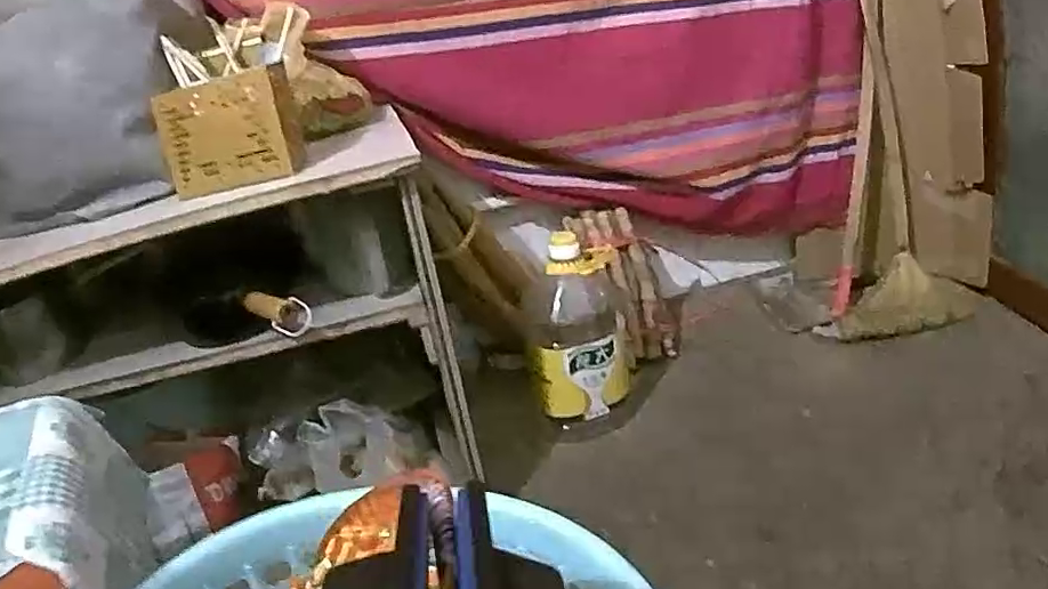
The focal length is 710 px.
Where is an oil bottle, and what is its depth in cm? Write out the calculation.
Pixel: (578, 360)
Endpoints: (549, 236), (591, 420)
Apparent span = √((591 - 549)² + (420 - 236)²) = 189 px
Real span ≈ 30.4 cm
Depth = focal length · real span / apparent span = 710 · 30.4 / 189 = 114.2 cm
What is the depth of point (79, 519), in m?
0.413
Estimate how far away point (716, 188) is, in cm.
126.4
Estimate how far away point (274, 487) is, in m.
1.049
